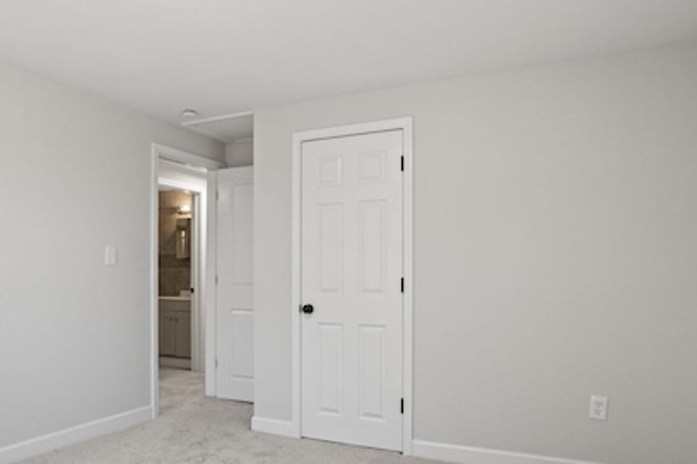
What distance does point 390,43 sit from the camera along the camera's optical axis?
9.72ft

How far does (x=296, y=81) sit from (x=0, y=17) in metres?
1.57

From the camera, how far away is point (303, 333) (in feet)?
12.3

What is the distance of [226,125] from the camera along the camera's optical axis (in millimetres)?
4502

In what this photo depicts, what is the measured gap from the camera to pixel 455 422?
10.8 ft

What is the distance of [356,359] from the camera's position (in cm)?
358

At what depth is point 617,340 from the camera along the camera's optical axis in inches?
117

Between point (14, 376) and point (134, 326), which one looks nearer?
point (14, 376)

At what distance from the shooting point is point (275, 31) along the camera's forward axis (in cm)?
282

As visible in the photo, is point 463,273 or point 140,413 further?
point 140,413

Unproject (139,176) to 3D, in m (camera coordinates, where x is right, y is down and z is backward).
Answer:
(-1.57, -0.41, -4.11)

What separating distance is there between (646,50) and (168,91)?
9.22 ft

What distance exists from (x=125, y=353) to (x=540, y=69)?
10.9ft

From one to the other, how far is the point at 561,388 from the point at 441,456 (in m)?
0.82

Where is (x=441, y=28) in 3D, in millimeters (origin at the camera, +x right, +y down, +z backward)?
(448, -982, -2802)

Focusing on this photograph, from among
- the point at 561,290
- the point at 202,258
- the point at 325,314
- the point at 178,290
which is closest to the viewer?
the point at 561,290

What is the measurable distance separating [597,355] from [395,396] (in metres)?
1.20

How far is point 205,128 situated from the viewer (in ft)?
15.2

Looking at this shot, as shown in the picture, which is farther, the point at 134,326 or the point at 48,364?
the point at 134,326

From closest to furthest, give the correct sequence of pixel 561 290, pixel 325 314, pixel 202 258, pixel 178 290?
1. pixel 561 290
2. pixel 325 314
3. pixel 202 258
4. pixel 178 290

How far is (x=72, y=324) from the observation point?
3504 mm

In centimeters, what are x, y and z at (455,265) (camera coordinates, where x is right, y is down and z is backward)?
(64, 21, -335)

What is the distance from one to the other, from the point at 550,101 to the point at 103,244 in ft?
9.88
